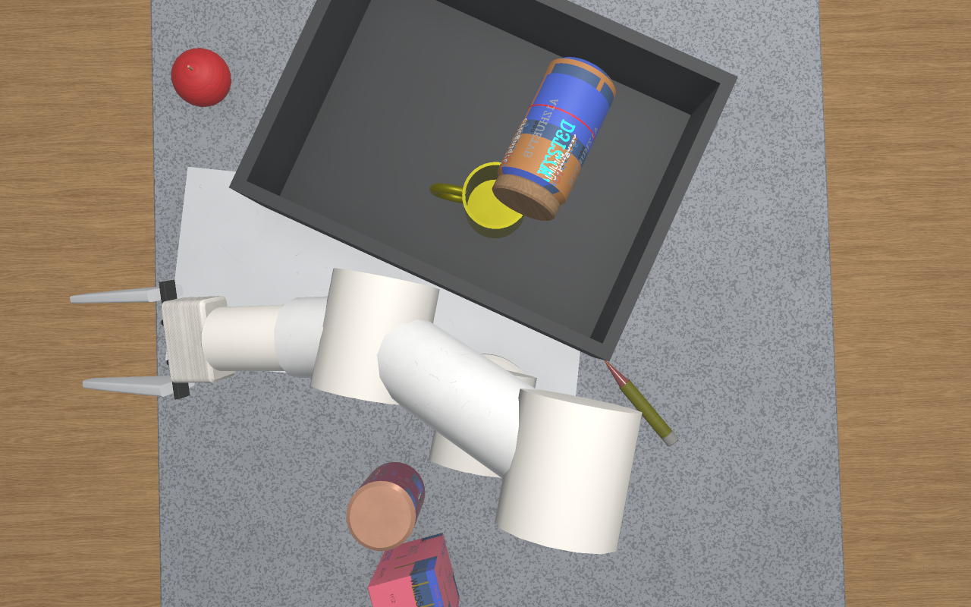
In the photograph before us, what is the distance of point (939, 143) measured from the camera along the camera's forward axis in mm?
1809

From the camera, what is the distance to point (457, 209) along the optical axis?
0.909 m

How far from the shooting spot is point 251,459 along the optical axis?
905mm

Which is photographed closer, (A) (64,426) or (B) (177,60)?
(B) (177,60)

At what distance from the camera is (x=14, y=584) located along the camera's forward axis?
178.7 centimetres

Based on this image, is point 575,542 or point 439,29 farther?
point 439,29

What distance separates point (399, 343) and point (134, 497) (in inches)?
56.91

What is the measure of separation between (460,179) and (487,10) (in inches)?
7.09

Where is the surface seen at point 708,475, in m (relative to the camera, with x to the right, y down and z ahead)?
(0.243, 0.187, 0.901)

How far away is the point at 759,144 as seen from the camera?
2.996ft

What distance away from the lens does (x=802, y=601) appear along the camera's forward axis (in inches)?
35.29

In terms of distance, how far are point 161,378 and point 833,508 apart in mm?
702

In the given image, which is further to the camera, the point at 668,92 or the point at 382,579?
the point at 668,92

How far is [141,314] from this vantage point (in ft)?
5.923

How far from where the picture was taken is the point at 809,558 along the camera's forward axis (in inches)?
35.35

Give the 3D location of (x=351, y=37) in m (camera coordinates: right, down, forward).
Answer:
(-0.147, -0.292, 0.909)

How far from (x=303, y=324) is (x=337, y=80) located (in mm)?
393
